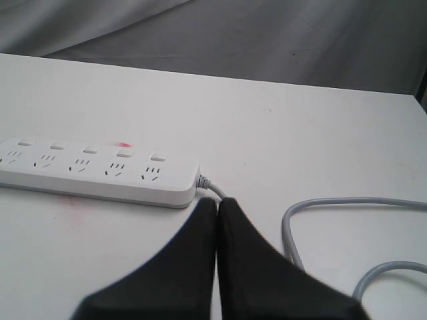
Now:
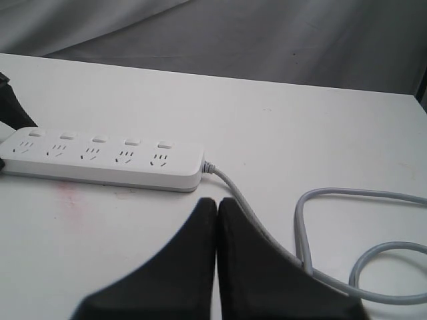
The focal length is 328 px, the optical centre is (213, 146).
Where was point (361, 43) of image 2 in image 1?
[363, 44]
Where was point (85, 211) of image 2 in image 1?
[73, 225]
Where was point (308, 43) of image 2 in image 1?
[310, 43]
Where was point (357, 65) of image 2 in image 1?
[360, 66]
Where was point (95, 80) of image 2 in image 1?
[90, 84]
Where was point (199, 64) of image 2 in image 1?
[199, 64]
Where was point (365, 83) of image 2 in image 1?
[368, 83]
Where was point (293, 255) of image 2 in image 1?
hidden
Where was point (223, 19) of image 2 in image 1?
[223, 19]
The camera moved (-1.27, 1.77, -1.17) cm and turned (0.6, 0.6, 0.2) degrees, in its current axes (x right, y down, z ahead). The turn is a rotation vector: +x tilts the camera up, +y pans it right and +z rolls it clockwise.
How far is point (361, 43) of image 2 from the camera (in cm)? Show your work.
Match in image 1: (363, 44)
Lens distortion: small
Without the rotation = (363, 44) rotated by (-0.6, -0.6, -0.2) degrees = (358, 48)
Shift in y = 48 − 43 = 5 px, too small to triangulate
Depth by eye ≈ 114.8 cm
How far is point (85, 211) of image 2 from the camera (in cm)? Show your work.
Match in image 1: (73, 225)
Lens distortion: small
Without the rotation = (73, 225) rotated by (-0.6, -0.6, -0.2) degrees = (69, 230)
Shift in y = 230 − 211 = 19 px
Pixels from centre = 230 − 146 = 84 px
Depth = (focal length × move down − pixels from centre × move ahead) ÷ shift = (328 × 1.77 − 84 × (-1.17)) ÷ 19 = (580.56 − (-98.28)) ÷ 19 = 678.84 ÷ 19 = 35.7 cm
